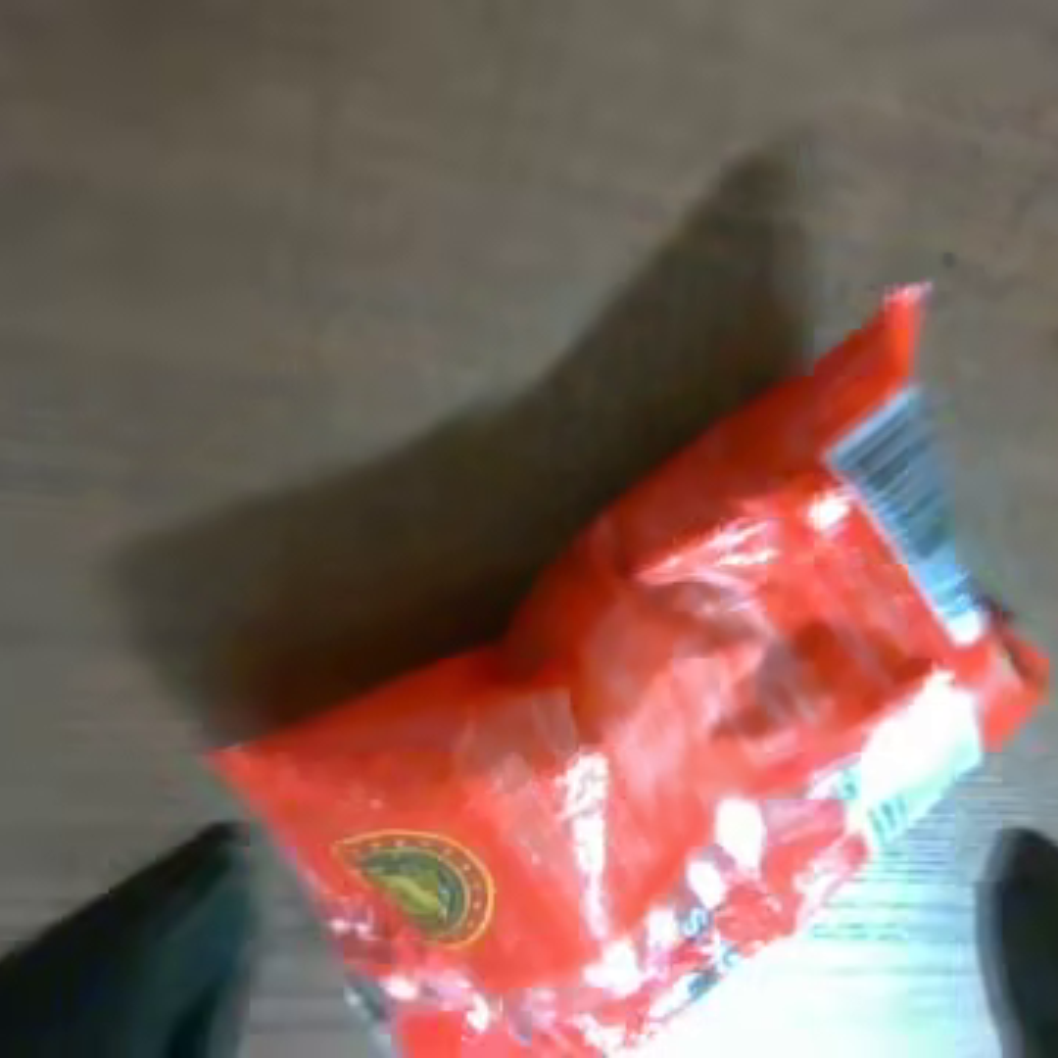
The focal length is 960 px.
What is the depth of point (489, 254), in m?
0.166
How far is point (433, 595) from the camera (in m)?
0.181
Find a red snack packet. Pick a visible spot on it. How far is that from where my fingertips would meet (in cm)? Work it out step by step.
Where the fingertips would meet: at (615, 875), depth ≈ 9.5 cm
Red snack packet: at (583, 809), depth ≈ 16.3 cm
Ahead = object depth - fingertip depth = 16.3 - 9.5 = 6.8 cm
Right of the fingertips ≈ -0.6 cm
Down from the fingertips ≈ 1.4 cm
Straight-line distance = √(ahead² + right² + down²) = √(6.8² + (-0.6)² + 1.4²) = 7.0 cm
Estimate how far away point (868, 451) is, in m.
0.163
